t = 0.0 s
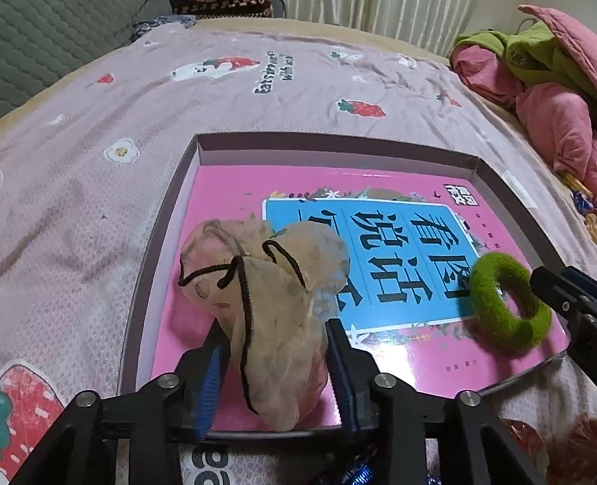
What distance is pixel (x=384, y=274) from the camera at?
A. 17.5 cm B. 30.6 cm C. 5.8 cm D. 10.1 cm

A

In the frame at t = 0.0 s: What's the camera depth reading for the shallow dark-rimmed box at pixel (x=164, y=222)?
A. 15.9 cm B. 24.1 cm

A

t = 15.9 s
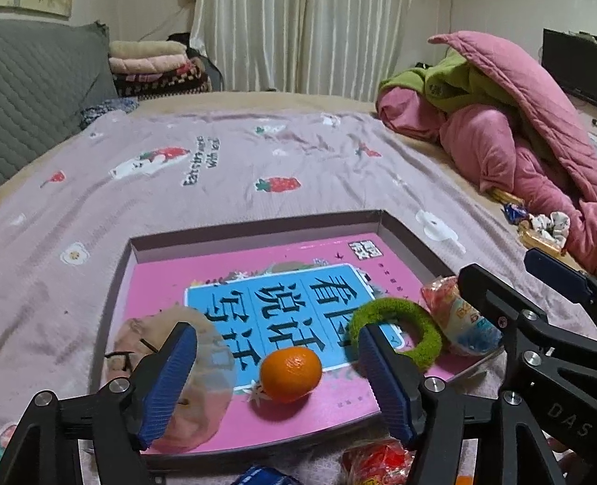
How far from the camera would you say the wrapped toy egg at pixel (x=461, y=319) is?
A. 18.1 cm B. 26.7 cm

A

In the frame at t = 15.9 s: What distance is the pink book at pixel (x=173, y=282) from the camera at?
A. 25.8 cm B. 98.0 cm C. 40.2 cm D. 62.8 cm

A

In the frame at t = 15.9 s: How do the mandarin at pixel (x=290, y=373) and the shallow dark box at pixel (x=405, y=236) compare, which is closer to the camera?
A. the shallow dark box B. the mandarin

B

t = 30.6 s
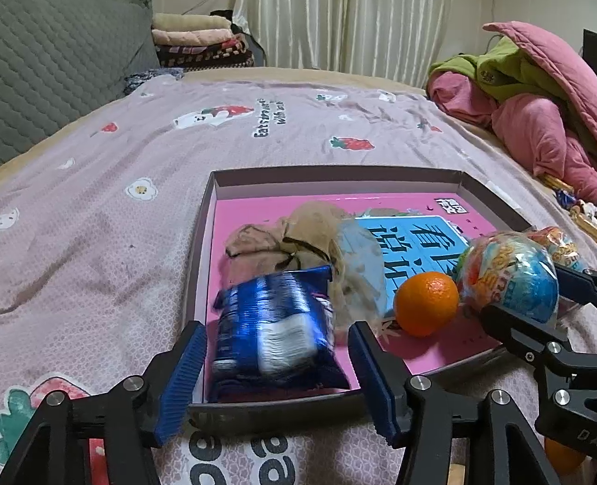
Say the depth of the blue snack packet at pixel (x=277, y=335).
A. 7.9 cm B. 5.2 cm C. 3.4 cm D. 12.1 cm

D

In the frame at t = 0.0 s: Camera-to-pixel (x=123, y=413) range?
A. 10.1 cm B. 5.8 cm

B

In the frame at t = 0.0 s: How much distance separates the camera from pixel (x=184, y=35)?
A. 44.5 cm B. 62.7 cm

B

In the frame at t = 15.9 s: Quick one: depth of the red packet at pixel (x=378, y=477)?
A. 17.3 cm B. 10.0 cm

B

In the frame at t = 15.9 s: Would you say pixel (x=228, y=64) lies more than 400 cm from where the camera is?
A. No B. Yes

A

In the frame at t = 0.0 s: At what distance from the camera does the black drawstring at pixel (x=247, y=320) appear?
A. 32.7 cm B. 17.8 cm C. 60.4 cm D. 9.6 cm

D

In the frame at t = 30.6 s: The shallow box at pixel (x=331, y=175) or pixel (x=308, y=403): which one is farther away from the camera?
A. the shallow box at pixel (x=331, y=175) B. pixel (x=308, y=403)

A

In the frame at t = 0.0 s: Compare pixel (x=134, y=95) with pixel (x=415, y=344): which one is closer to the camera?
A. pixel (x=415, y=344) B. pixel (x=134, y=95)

A

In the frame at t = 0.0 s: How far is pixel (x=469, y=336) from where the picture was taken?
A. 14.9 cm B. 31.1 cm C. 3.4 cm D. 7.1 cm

A

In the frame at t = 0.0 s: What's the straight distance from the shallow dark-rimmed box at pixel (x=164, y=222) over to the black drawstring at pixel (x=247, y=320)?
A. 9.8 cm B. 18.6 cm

A

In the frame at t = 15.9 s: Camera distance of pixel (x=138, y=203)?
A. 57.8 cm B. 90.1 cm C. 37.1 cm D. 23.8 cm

C

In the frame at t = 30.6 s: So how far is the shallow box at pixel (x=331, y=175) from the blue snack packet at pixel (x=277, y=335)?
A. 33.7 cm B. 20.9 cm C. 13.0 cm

B

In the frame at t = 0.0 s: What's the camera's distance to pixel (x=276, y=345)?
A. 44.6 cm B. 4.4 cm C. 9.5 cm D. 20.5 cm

C

